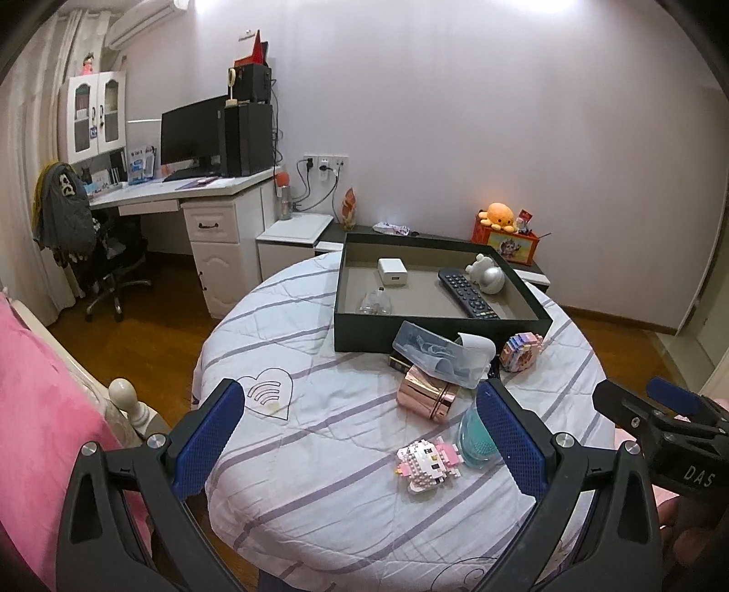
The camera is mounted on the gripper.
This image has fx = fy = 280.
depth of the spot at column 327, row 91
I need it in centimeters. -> About 117 cm.
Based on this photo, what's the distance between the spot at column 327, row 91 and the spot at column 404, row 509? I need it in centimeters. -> About 161 cm.
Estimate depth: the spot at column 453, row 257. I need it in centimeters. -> About 50 cm.
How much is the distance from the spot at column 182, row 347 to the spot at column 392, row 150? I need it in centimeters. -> About 150 cm.
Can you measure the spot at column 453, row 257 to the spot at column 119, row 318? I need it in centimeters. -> About 188 cm.
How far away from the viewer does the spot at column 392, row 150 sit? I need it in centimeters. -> About 131 cm.
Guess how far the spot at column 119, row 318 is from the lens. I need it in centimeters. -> About 130 cm.
